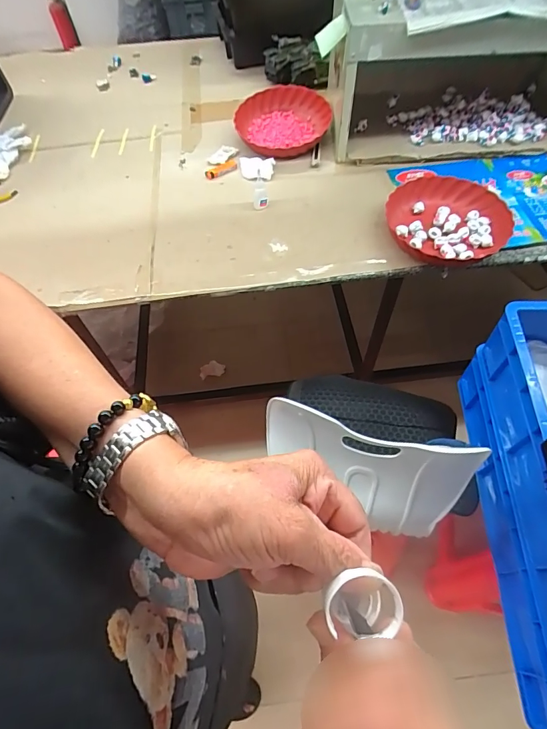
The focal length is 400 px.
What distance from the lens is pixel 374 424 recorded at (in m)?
0.883

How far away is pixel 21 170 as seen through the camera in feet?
3.268

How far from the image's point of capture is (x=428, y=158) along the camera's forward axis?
3.257 feet

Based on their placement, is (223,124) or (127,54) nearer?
(223,124)

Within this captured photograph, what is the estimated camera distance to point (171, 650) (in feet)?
0.830

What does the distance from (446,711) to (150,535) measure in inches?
49.69

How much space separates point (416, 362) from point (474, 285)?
450 millimetres

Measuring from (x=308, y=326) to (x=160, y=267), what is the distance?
85.9 centimetres

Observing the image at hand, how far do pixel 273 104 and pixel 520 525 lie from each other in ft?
3.685

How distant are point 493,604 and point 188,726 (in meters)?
0.955

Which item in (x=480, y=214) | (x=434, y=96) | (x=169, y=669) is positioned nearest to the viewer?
(x=169, y=669)

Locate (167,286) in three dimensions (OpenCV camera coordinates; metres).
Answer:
(-0.208, -0.154, 0.791)

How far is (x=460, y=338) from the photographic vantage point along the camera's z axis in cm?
166.3

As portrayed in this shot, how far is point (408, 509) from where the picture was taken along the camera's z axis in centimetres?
66.9

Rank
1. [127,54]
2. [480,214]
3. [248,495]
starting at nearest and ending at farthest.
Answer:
[248,495], [480,214], [127,54]

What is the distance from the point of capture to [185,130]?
3.610ft

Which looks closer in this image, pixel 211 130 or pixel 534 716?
pixel 534 716

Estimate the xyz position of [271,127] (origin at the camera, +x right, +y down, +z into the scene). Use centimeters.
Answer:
(-0.6, -61.9, 105.0)

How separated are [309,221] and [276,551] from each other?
825 mm

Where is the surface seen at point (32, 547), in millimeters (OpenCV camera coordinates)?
(-109, 83, 182)

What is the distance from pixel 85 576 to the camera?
0.208 m

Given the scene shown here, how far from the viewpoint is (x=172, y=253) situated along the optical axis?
2.706 feet
